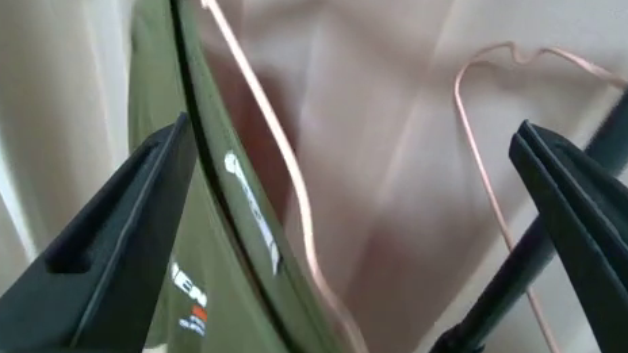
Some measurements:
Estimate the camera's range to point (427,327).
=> About 65.4 centimeters.
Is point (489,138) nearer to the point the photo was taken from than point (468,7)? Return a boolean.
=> False
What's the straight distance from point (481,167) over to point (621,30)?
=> Approximately 16.8 centimeters.
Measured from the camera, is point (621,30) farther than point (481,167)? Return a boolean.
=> False
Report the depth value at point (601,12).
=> Roughly 32.3 centimeters.
